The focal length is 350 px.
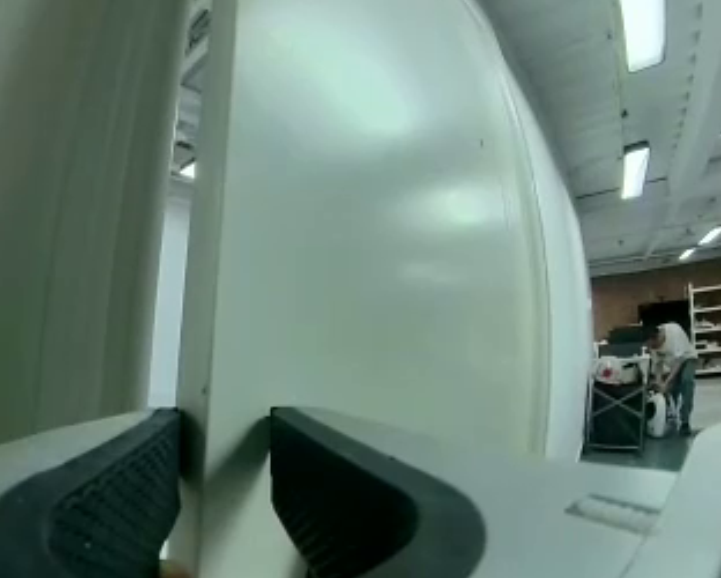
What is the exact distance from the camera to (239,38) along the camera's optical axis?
0.344 ft

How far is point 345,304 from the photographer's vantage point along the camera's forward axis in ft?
0.482

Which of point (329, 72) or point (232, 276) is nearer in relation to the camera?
point (232, 276)

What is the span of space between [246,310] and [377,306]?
2.84 inches

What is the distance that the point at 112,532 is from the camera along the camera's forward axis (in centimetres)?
6.0

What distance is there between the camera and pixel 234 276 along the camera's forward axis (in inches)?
4.11

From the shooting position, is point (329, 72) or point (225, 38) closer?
point (225, 38)

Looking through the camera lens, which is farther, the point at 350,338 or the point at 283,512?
the point at 350,338

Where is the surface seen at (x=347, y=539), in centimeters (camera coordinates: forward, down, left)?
(8.1, 6.2, -0.1)

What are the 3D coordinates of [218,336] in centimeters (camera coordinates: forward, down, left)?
(10.0, 1.5, 4.2)

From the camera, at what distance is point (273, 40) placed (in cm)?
11.9

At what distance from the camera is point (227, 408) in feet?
0.337

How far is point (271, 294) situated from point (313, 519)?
0.230 feet

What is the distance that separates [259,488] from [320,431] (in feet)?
0.141

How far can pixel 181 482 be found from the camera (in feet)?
0.322

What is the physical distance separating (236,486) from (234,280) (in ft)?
0.229

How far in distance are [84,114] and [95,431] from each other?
0.126 meters

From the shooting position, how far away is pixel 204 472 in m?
0.098

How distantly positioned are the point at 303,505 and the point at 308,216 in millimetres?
97

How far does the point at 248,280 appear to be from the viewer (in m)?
0.109

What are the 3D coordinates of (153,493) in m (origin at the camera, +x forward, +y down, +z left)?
(0.082, 0.062, 0.053)
